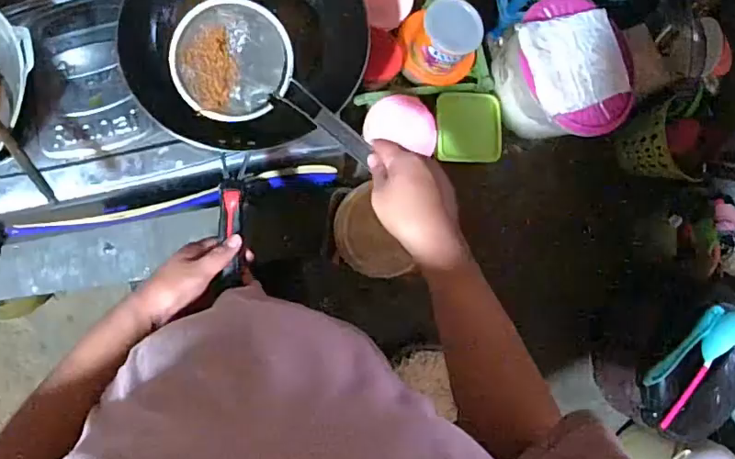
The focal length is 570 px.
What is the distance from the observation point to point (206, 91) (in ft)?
2.19

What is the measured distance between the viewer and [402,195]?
560mm

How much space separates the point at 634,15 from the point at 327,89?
0.69 meters

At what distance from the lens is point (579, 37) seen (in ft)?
2.51

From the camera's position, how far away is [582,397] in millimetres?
986

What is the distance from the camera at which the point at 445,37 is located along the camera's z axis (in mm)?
761

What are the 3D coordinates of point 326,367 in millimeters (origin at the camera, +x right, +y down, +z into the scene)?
(-28, 102, 409)

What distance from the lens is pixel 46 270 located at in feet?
2.70

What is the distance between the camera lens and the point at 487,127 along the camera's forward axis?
2.916 feet

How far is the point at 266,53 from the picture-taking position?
66.2 centimetres

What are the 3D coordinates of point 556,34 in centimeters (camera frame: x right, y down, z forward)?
(29.1, -27.4, 75.8)

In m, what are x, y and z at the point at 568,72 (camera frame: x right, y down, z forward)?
(0.301, -0.218, 0.758)

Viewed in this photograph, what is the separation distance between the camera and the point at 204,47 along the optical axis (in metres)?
0.66
